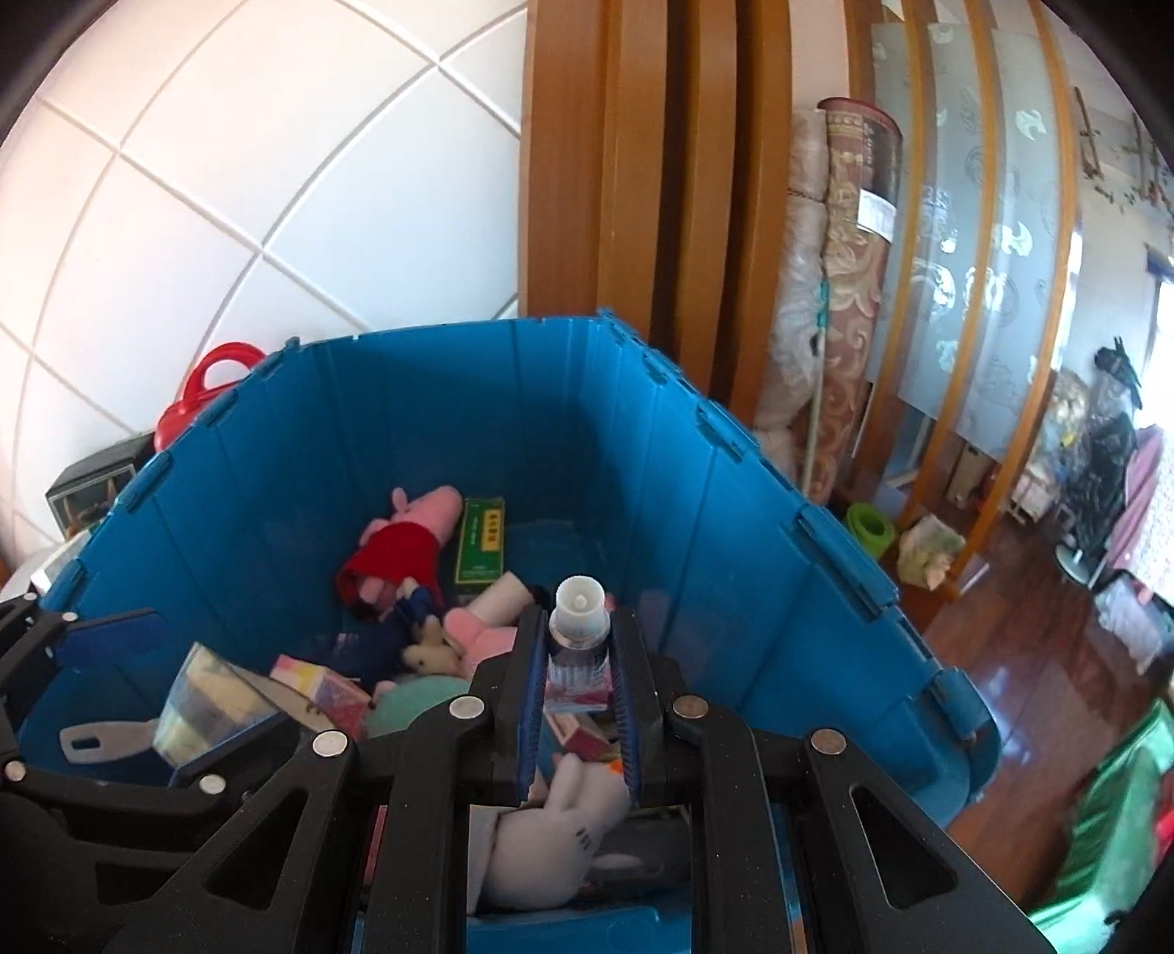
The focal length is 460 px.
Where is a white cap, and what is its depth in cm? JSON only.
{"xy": [580, 624], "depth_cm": 11.0}
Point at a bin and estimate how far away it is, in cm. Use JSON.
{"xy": [771, 528], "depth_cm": 20.5}
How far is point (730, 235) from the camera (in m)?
0.68
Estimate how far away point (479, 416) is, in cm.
54.7
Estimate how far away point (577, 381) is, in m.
0.54
